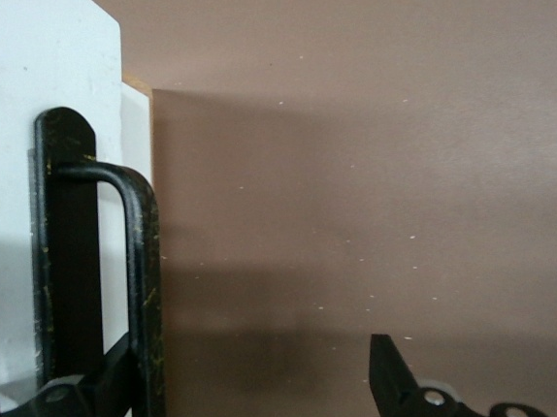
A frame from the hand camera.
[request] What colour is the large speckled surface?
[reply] It is brown with small pale specks.
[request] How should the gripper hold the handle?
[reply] Close the jaws around the straight upright part of the bar, then pull steadily and gently.
[request] How far away does the black bar handle located at x=143, y=287 sit from the point where this was shot? (in mm) Answer in a sentence.
[reply] By my estimate, the black bar handle located at x=143, y=287 is 127 mm from the camera.
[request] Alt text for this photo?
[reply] A worn dark handle on a white panel beside a plain brown surface, with gripper parts at the bottom edge.
